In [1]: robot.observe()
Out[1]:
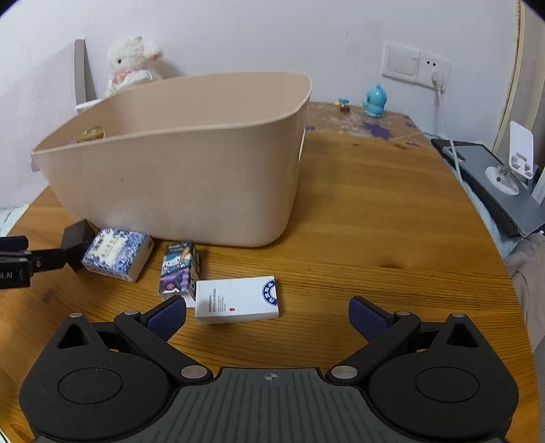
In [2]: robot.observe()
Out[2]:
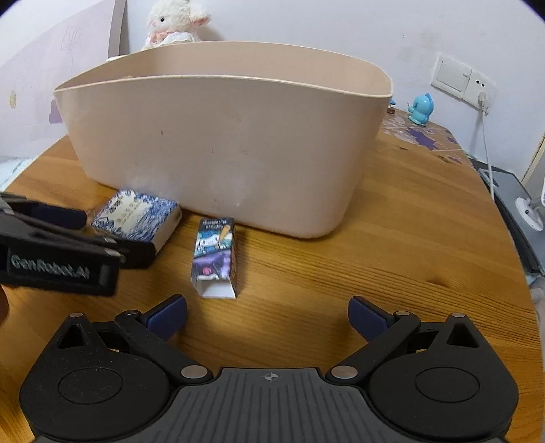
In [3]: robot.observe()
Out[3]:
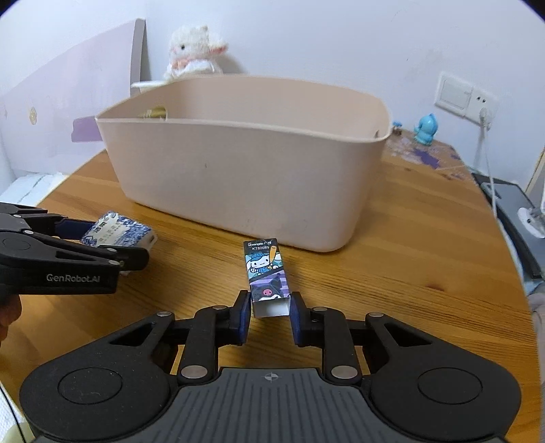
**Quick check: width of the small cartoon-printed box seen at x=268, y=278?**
Approximately 2.2 centimetres

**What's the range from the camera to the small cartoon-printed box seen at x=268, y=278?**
Approximately 14.8 centimetres

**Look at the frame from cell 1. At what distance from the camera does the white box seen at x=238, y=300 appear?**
Approximately 17.4 centimetres

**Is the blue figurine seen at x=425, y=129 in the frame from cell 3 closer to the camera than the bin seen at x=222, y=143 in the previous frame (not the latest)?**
No

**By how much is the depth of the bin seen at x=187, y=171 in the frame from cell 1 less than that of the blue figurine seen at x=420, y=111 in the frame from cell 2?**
24.8 centimetres

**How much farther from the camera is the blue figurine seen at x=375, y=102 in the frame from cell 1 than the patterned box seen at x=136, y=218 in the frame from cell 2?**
27.6 centimetres

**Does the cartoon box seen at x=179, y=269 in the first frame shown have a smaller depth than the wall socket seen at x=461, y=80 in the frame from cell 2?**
Yes

